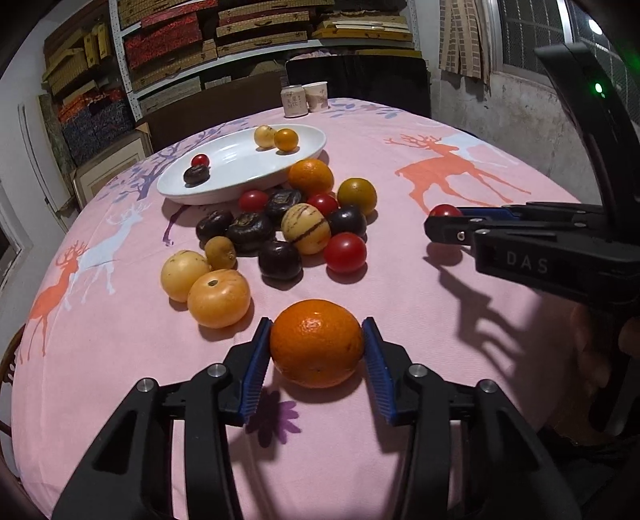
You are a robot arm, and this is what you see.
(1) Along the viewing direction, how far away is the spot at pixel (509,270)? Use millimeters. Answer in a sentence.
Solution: The distance between the lens and the spot at pixel (509,270) is 77 millimeters.
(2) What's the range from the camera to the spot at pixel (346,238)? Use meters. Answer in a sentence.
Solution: The spot at pixel (346,238) is at a depth of 0.171 meters.
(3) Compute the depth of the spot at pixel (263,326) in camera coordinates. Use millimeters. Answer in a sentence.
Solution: Seen from the camera, the spot at pixel (263,326) lies at a depth of 110 millimeters.
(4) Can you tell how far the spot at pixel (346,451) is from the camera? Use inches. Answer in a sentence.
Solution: The camera sees the spot at pixel (346,451) at a depth of 3.6 inches.
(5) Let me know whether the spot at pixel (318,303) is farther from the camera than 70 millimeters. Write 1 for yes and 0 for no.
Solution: 1
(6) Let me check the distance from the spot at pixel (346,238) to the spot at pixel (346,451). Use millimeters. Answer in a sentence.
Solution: The vector from the spot at pixel (346,238) to the spot at pixel (346,451) has a length of 133 millimeters.
